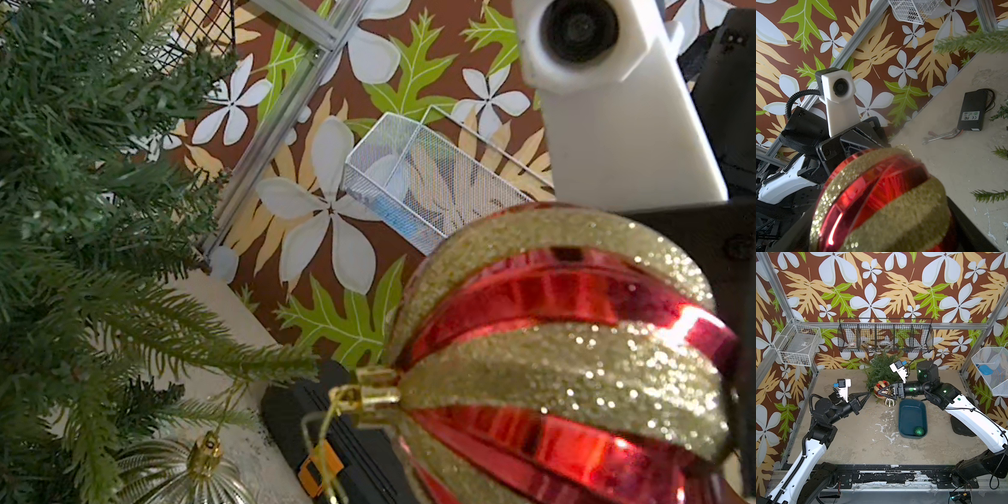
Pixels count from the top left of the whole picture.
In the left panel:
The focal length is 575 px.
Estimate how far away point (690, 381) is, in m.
0.099
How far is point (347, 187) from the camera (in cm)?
75.4
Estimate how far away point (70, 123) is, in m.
0.220
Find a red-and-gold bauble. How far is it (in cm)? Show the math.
Pixel: (560, 397)
Edge pixels: (396, 386), (730, 402)
Apparent size = √((730 − 396)² + (402 − 386)²) = 334 px
Physical size ≈ 5.9 cm
Distance = focal length × physical size ÷ apparent size = 575 × 5.9 ÷ 334 = 10.2 cm
